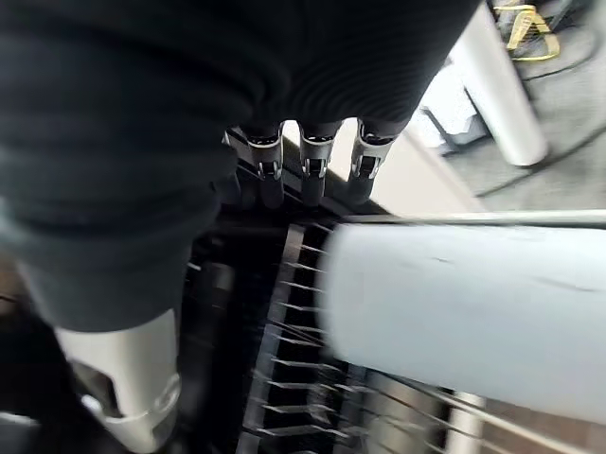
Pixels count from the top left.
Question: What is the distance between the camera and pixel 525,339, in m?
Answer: about 0.085 meters

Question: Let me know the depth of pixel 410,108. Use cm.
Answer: about 7.7 centimeters

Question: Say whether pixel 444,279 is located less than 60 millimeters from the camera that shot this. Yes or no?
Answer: no

